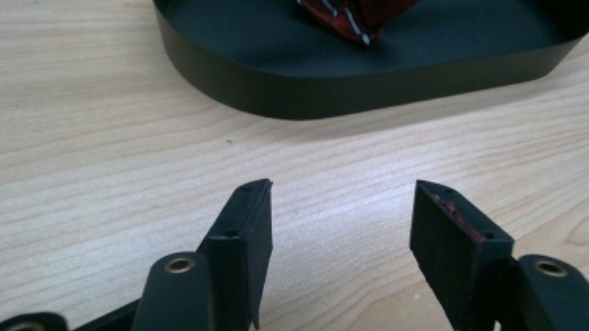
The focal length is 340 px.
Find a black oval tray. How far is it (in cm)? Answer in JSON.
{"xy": [252, 52], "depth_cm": 19.8}
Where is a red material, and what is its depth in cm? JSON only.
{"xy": [354, 18], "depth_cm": 22.3}
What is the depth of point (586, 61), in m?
0.253
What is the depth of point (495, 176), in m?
0.182
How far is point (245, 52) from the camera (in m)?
0.197
